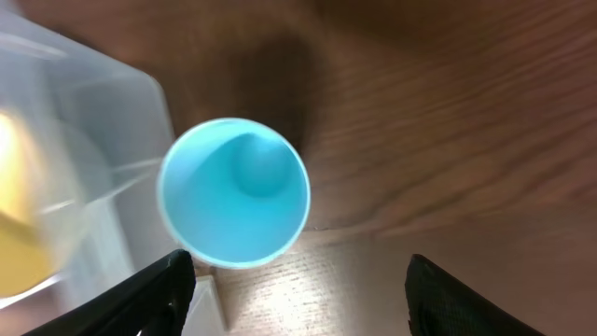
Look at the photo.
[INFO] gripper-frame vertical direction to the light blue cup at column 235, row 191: down
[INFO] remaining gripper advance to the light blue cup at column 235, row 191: 12 centimetres
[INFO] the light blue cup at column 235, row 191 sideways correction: left 5 centimetres
